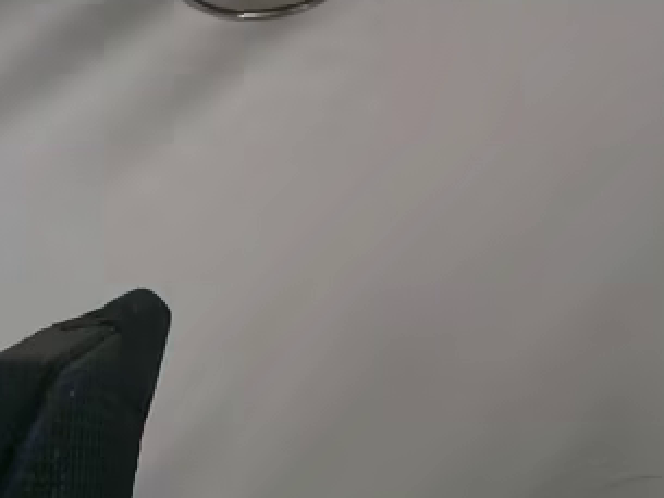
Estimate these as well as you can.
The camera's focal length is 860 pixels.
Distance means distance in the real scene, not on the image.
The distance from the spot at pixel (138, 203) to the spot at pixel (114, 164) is 14 millimetres.
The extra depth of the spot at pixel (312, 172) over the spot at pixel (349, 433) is 38 millimetres.
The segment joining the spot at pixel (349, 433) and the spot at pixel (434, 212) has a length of 57 millimetres.
